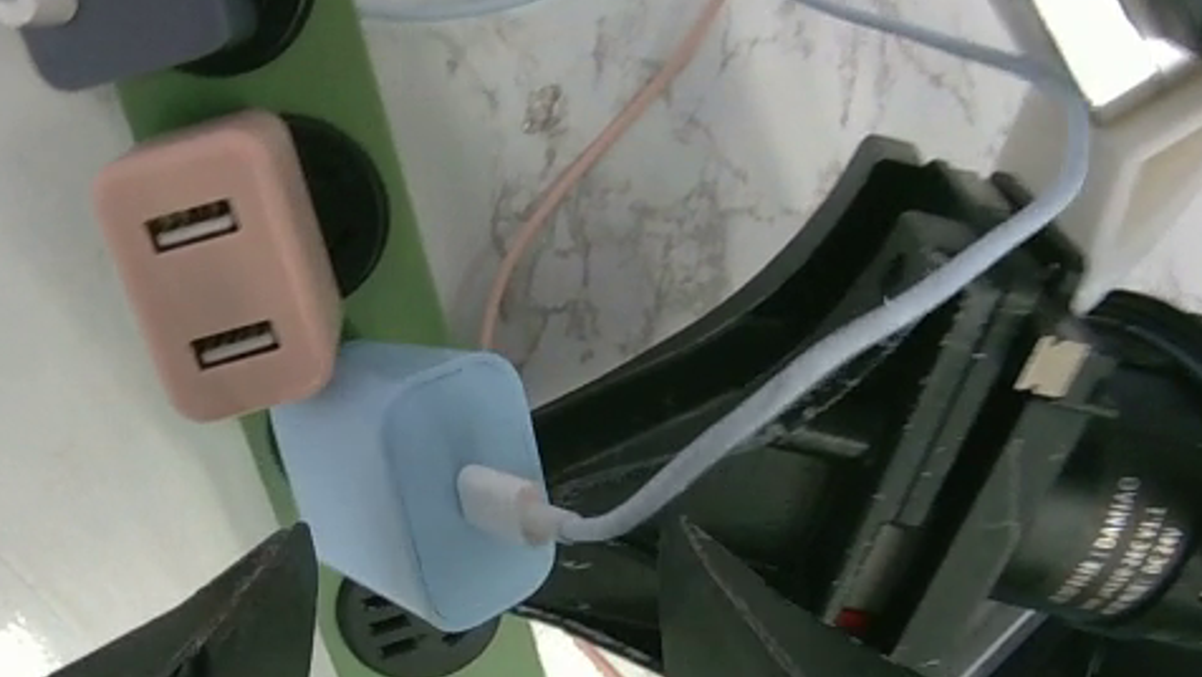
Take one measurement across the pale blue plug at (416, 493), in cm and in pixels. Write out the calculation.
Physical size ≈ 4.7 cm
Edges: (387, 345), (443, 627)
Size in pixels = √((443 - 387)² + (627 - 345)²) = 288 px
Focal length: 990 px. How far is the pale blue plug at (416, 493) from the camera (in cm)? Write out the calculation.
Depth = focal length · physical size / size in pixels = 990 · 4.7 / 288 = 16.2 cm
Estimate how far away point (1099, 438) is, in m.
0.173
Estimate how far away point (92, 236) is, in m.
0.204
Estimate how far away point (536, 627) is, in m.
0.279
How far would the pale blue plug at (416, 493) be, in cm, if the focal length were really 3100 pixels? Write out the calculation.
Depth = focal length · physical size / size in pixels = 3100 · 4.7 / 288 = 50.6 cm
